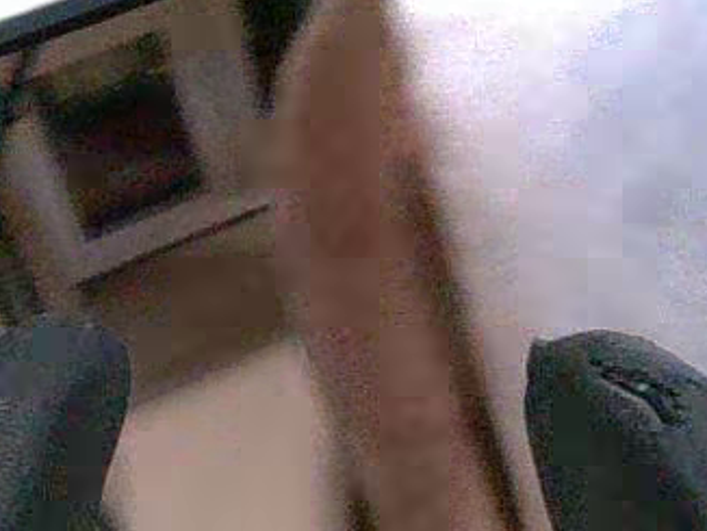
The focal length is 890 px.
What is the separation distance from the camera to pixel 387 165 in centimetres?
47.3

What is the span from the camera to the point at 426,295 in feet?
1.437

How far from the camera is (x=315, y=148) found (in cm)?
48.8

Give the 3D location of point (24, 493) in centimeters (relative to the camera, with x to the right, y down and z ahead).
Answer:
(-2.5, 1.7, 6.5)

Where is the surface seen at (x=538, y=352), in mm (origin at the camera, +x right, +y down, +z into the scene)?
(21, 10, 104)

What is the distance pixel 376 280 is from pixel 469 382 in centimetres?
6.7

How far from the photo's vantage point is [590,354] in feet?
0.306

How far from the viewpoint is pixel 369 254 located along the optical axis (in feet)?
1.473

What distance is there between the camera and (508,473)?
1.372ft

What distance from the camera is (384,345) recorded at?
1.410 feet

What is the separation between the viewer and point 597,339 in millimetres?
96

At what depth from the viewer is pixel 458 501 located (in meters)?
0.414

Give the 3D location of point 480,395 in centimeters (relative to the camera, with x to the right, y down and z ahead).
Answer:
(5.9, 6.1, 42.4)
